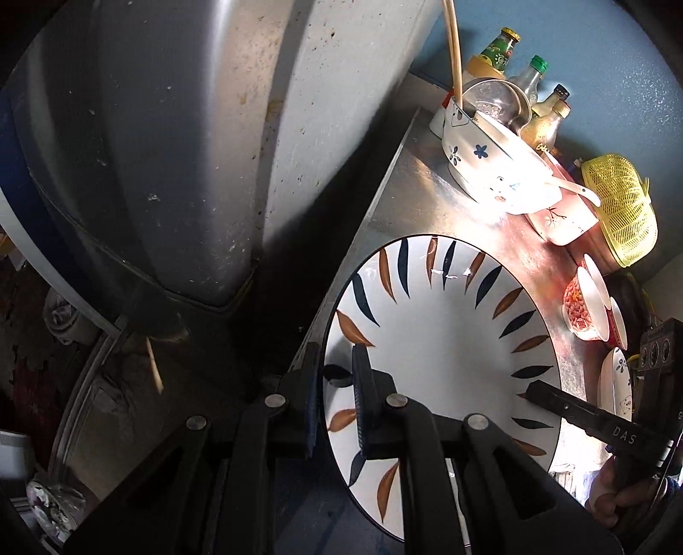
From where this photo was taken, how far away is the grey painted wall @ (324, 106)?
132 mm
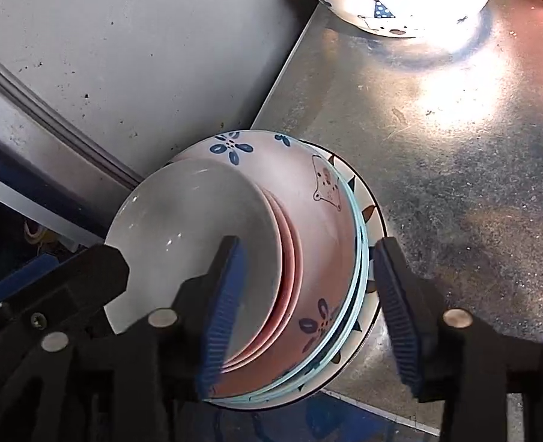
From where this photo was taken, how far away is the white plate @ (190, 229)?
189 mm
